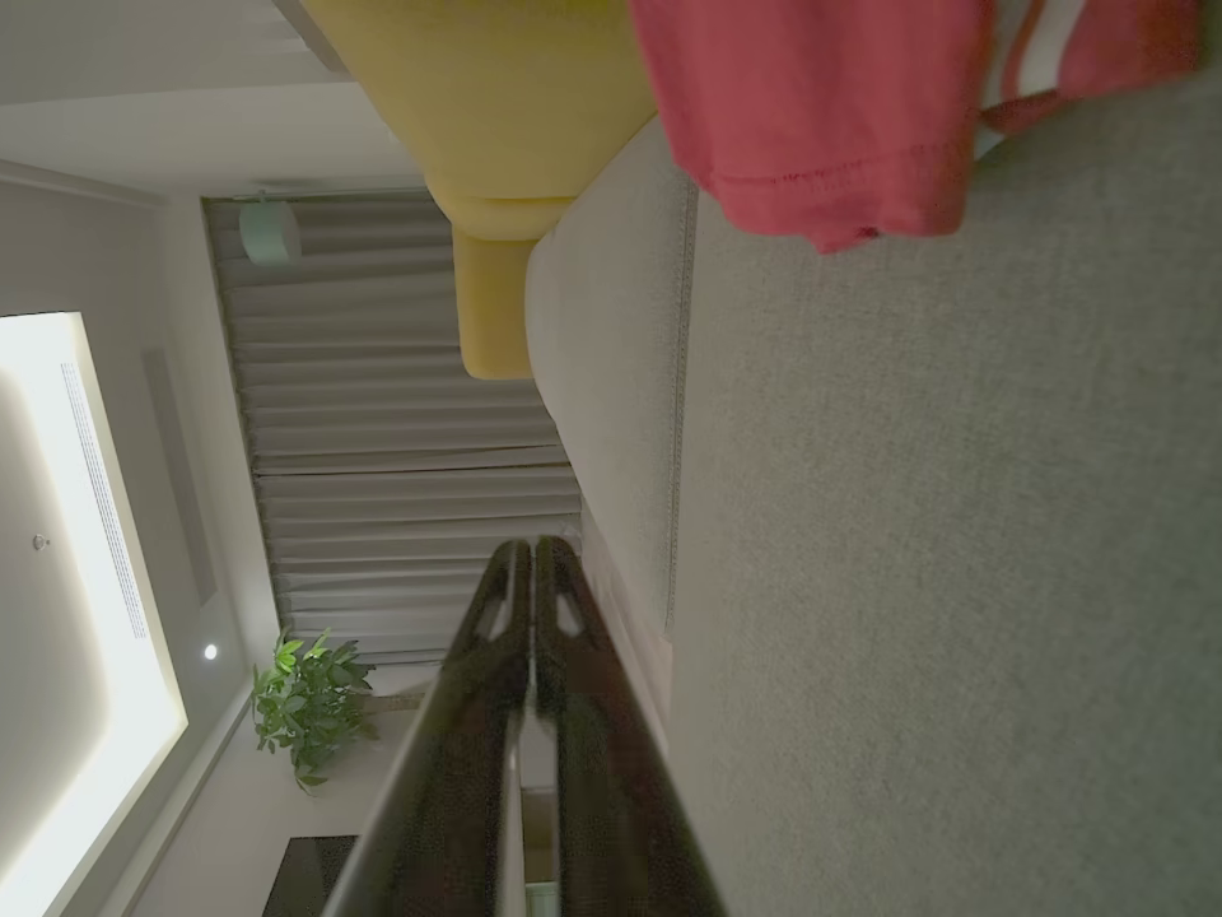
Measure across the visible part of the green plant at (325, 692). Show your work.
Actual size ≈ 68.1 cm
Opposite edges: (261, 748), (361, 662)
Size in the image = √((361 − 261)² + (748 − 662)²) = 132 px
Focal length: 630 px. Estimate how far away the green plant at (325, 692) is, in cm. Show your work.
Distance = focal length × actual size ÷ size in the image = 630 × 68.1 ÷ 132 = 325.0 cm
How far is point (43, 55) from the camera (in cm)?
148.0
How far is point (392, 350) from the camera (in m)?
3.59
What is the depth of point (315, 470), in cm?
380.1
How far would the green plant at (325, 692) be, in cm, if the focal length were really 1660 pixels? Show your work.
Distance = focal length × actual size ÷ size in the image = 1660 × 68.1 ÷ 132 = 856.4 cm
